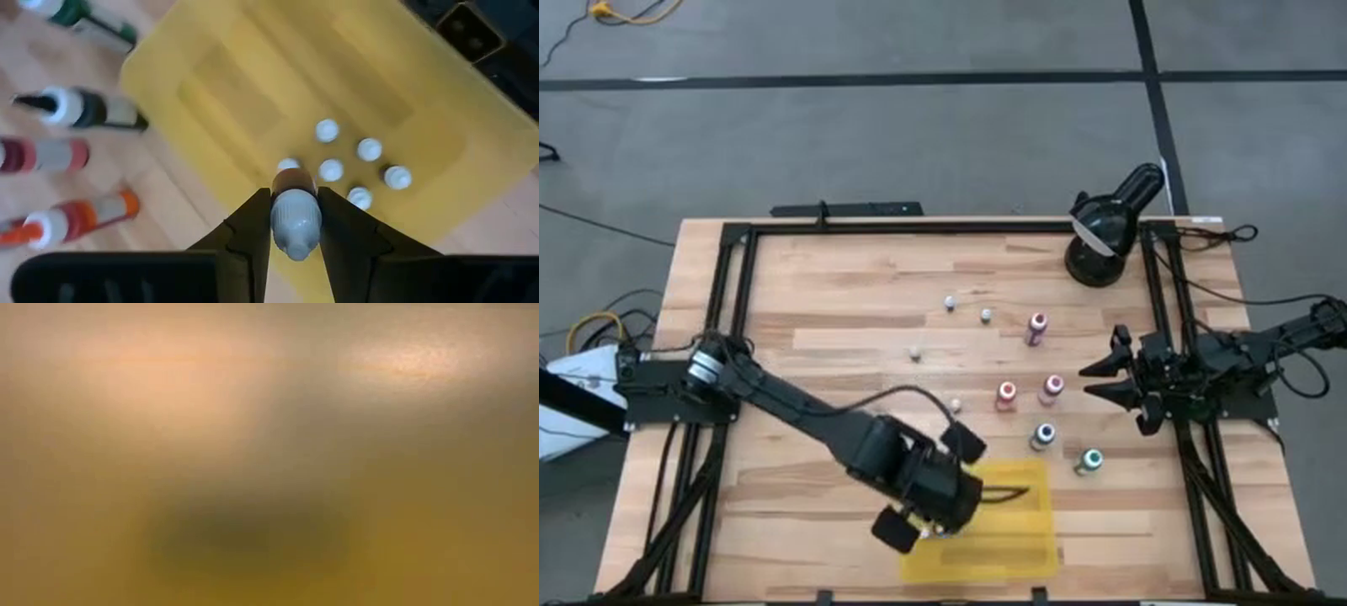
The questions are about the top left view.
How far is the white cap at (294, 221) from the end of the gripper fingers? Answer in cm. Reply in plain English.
My estimate: 2.8 cm.
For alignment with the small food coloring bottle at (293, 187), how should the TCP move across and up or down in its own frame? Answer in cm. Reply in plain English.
You'd go 0.3 cm left and 1.3 cm up.
